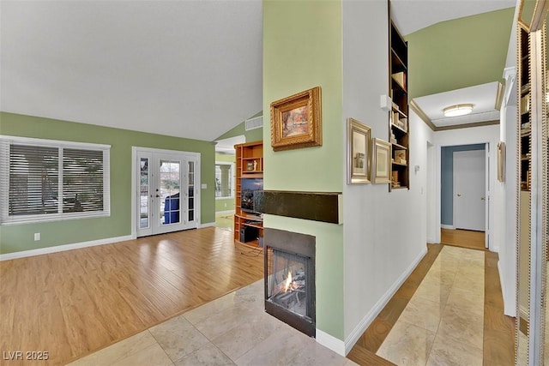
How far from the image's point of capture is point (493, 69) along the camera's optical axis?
2.70 metres

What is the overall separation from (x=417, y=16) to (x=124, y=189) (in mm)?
5838

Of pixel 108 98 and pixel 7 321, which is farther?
pixel 108 98

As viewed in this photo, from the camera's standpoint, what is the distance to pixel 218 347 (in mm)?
1729

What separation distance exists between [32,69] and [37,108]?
1.09 meters

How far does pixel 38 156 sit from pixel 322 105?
5.12 m

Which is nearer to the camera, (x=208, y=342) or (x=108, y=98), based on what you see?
(x=208, y=342)

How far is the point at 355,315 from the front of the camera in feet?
5.90

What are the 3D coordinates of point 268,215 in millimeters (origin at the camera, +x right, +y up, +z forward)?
(-53, -307, 2137)

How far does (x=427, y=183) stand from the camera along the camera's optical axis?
4.36 meters

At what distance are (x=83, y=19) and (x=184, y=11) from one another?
3.58ft

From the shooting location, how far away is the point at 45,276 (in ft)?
10.1

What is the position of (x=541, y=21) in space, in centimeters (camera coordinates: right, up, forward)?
(132, 80, 112)

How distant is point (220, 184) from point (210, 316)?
688 centimetres

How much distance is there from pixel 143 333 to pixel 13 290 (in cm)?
216

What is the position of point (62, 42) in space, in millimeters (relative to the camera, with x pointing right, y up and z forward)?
(-2557, 1695, 2730)

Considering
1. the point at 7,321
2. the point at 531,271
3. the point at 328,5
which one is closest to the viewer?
the point at 531,271

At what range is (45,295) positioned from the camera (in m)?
2.57

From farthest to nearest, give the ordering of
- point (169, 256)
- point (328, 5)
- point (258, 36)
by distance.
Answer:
point (169, 256) → point (258, 36) → point (328, 5)

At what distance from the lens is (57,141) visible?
4.16 meters

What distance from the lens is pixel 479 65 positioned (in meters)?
2.77

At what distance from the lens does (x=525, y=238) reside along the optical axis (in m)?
1.30

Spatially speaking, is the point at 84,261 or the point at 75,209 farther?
the point at 75,209
